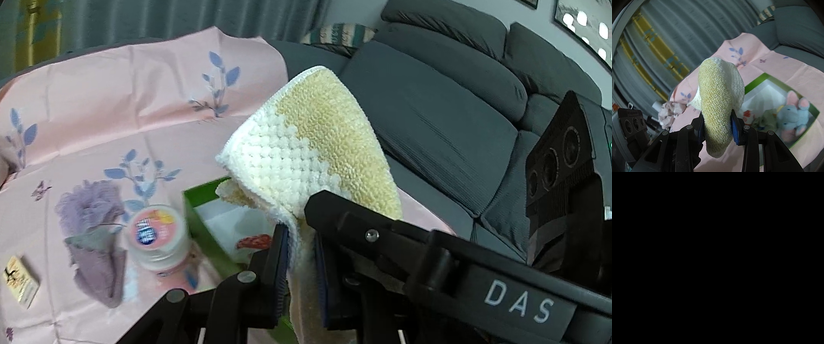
Q: what depth is the pink floral cloth at (785, 68) at
(a) 11.1 centimeters (b) 18.9 centimeters (c) 32.2 centimeters
A: c
Q: distance camera the green box at (756, 84)
(a) 54.4 centimeters (b) 31.4 centimeters
A: b
Q: Is the camera more than 26 centimeters away from the spot at pixel (720, 72)?
(a) No (b) Yes
A: a
Q: closer one? the spot at pixel (713, 148) / the spot at pixel (648, 63)
(a) the spot at pixel (713, 148) (b) the spot at pixel (648, 63)
A: a
Q: How far is the towel at (718, 95) from where the picture was taken?
(a) 18.3 centimeters (b) 9.5 centimeters
A: b
Q: How much distance separates the camera from the spot at pixel (745, 97)?
(a) 33.2 centimeters (b) 46.6 centimeters
A: a
Q: Tell me the distance from the camera to the spot at pixel (667, 33).
(a) 80.5 centimeters (b) 127.3 centimeters (c) 201.2 centimeters
A: a
